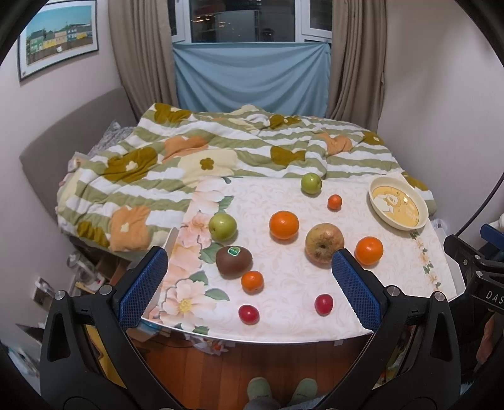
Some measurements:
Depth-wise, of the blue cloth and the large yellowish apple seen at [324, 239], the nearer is the large yellowish apple.
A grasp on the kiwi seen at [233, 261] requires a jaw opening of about 6.2 centimetres.
